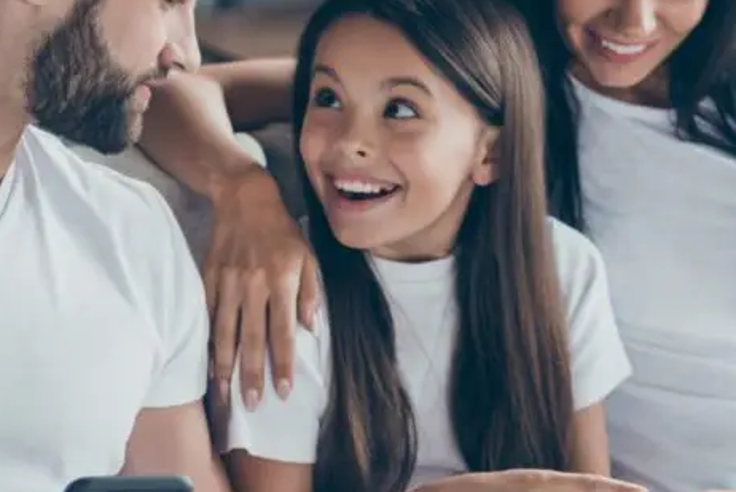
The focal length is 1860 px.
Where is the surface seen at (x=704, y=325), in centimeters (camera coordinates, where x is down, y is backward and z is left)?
(8, -187, -33)

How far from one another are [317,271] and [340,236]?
4 cm

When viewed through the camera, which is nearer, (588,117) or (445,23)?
(445,23)

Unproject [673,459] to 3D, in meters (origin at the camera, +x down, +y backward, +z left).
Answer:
(0.21, -1.83, -0.29)

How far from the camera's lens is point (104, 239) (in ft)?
4.58

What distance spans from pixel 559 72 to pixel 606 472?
421mm

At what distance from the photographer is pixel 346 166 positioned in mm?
1596

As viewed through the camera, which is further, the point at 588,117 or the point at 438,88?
the point at 588,117

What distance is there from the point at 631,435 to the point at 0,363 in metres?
0.76

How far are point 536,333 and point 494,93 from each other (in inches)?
8.4

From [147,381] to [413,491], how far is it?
0.87ft

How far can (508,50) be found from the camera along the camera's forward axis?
5.43 feet

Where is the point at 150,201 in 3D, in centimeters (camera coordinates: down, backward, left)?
(-3, -145, 17)

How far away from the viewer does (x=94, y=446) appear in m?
1.35

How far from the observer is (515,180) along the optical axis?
1.66 meters

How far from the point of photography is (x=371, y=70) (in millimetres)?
1602

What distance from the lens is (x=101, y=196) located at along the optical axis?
142 cm

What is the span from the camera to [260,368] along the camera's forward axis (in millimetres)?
1504

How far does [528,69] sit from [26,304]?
566mm

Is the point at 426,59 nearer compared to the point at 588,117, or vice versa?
the point at 426,59

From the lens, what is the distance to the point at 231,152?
65.4 inches
